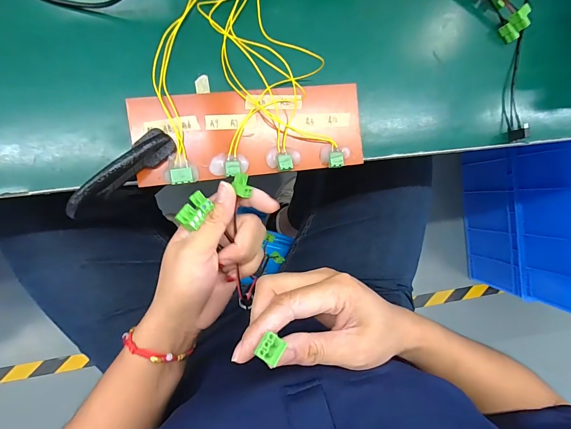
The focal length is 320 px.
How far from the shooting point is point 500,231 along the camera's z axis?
3.222 ft

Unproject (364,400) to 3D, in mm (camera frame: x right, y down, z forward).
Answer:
(54, 126, 219)

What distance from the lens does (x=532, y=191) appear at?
87.6cm

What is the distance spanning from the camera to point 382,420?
208 mm

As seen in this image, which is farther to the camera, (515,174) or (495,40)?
(515,174)

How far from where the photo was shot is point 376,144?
312 mm

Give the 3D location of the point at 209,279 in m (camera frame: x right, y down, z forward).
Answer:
(-0.062, 0.053, 0.263)

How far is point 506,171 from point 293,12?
2.742ft

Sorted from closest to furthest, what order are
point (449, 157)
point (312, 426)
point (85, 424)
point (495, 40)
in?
point (312, 426)
point (85, 424)
point (495, 40)
point (449, 157)

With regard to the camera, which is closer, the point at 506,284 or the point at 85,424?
the point at 85,424

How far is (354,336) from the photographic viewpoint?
229 mm

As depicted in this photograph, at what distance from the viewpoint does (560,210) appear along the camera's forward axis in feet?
2.65

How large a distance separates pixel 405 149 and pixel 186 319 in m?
0.26

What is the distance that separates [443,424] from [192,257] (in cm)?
21.0

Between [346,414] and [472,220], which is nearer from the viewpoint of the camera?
[346,414]

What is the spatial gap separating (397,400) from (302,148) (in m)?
0.21

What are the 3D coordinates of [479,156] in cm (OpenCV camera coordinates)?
(63.1, -18.9, 105.0)

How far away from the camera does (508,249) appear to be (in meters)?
0.96

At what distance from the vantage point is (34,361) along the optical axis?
0.97 meters

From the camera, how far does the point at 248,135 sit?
28.0 cm

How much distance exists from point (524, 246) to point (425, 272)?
319 mm

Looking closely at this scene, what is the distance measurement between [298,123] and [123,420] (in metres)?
0.29

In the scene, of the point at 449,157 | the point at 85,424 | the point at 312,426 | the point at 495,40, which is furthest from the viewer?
the point at 449,157
